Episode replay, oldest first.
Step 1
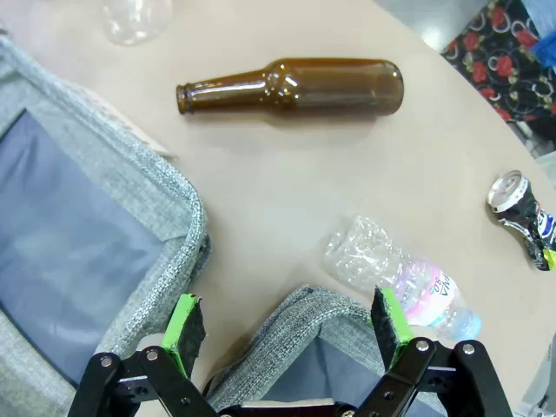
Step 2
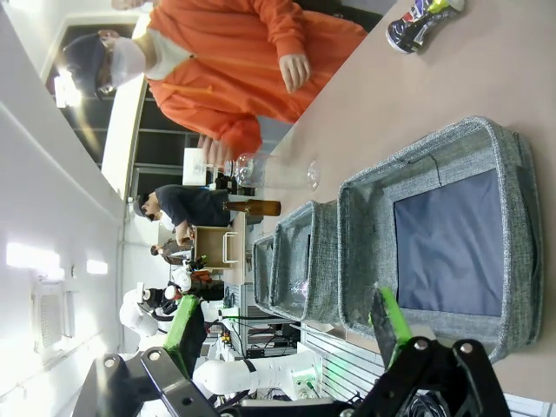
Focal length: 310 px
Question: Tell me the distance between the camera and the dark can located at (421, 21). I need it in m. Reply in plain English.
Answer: Looks like 0.339 m.

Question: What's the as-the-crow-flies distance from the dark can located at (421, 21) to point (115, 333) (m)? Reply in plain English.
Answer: 5.962 m or so.

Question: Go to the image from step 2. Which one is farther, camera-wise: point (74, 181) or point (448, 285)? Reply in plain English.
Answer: Point (74, 181), it's more distant.

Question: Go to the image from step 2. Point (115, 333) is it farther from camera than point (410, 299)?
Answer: Yes.

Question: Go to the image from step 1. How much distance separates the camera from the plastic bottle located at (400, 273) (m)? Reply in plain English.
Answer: Looks like 0.276 m.

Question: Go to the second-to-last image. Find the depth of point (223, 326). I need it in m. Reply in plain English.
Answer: Maybe 0.248 m.

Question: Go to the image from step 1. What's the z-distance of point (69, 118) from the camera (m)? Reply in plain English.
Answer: The camera is 0.223 m from point (69, 118).

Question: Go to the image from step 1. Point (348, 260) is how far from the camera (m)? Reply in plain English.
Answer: 0.271 m, roughly.

